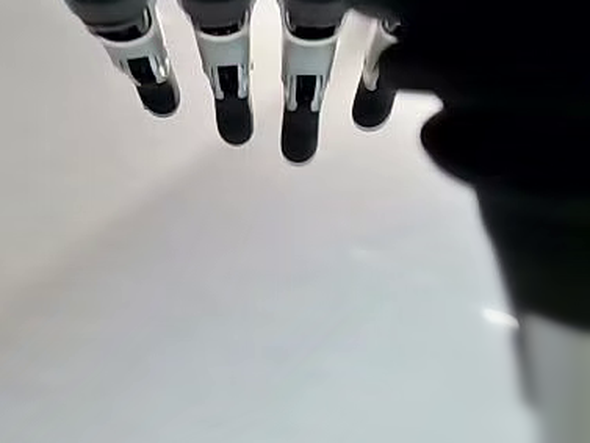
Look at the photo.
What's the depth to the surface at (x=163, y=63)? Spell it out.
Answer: One hundred forty-four millimetres
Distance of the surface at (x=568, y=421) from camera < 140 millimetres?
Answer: Yes
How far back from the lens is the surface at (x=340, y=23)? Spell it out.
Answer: One hundred twenty millimetres
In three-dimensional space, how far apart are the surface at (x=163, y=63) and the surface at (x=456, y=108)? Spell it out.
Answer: One hundred one millimetres
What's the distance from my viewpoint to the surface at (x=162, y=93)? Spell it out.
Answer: One hundred fifty-nine millimetres
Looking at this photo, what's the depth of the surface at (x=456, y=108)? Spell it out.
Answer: Seventy-one millimetres
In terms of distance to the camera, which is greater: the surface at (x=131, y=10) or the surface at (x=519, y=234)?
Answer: The surface at (x=131, y=10)
